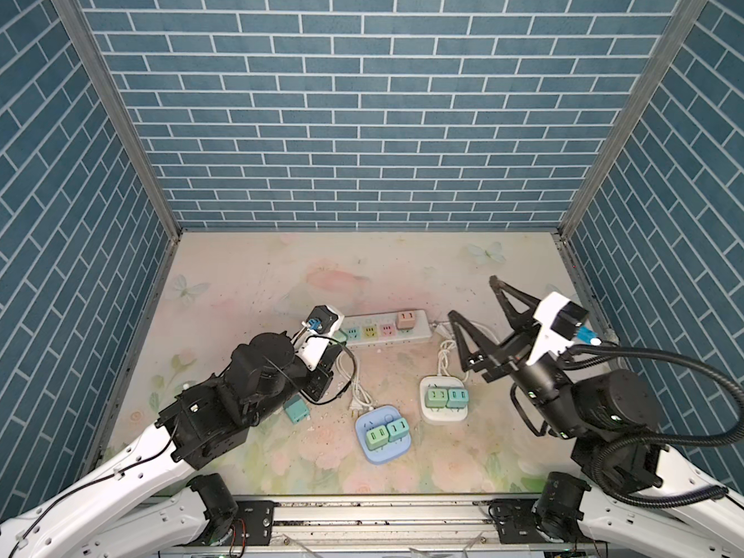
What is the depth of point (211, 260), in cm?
116.0
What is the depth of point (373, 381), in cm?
93.5
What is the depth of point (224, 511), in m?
0.647
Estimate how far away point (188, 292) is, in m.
1.095
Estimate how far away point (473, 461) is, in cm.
82.8
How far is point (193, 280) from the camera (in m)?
1.113
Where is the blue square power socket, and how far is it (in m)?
(397, 449), 0.813 m
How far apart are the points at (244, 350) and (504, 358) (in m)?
0.314
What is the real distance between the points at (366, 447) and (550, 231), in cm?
86.5
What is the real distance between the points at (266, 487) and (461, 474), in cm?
38.3
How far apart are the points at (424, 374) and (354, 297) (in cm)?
27.1
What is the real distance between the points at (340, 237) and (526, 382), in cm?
79.2
